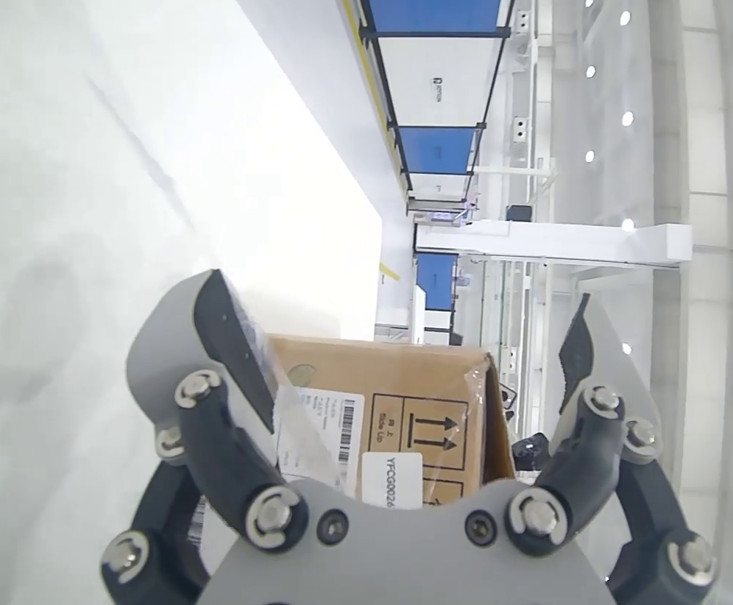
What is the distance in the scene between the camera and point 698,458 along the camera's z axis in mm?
4006

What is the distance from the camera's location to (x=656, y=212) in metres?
4.530

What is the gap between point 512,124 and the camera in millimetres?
5686

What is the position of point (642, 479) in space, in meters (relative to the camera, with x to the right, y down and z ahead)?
(0.060, 0.040, 0.071)

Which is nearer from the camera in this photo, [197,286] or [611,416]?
[611,416]

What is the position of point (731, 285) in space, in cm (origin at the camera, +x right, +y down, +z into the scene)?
(477.1, -18.6, 390.5)

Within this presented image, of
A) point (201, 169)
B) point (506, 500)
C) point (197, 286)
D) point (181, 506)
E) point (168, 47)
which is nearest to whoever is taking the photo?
point (506, 500)

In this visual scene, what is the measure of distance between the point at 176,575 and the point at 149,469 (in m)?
0.137

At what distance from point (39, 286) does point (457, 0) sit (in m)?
2.965

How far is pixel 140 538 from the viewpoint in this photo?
0.242 feet

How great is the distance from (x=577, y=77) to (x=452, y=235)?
11.593 feet

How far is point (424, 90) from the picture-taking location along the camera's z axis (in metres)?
3.184

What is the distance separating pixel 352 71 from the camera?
8.187 ft

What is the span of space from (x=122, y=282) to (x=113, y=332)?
21 millimetres

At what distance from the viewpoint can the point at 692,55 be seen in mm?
3721

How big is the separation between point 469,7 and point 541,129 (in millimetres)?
4393

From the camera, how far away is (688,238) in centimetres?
414.5

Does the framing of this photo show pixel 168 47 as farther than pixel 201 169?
No

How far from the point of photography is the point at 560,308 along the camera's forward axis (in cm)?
650.8

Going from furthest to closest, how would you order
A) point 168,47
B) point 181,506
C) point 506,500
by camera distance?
point 168,47 → point 181,506 → point 506,500

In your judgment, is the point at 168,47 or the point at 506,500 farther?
the point at 168,47

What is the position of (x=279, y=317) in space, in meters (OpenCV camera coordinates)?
(-0.074, 0.013, 0.314)

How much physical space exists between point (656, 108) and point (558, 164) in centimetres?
166.9
